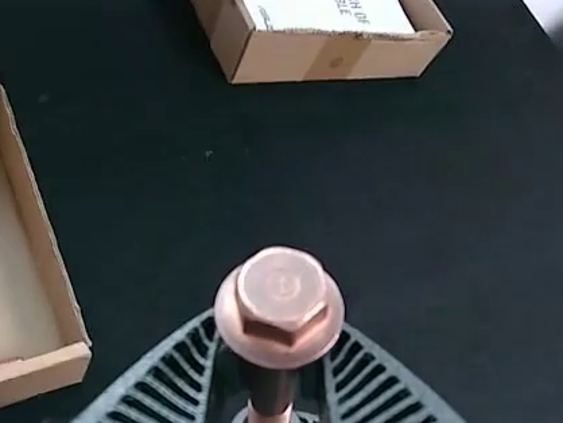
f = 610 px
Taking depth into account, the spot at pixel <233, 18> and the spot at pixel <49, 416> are 26.5 cm apart.
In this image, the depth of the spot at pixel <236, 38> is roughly 41.4 cm.
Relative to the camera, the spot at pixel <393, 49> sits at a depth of 47.4 cm.
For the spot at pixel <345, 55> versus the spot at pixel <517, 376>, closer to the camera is the spot at pixel <517, 376>.
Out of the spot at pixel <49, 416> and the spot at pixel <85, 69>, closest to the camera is the spot at pixel <49, 416>.
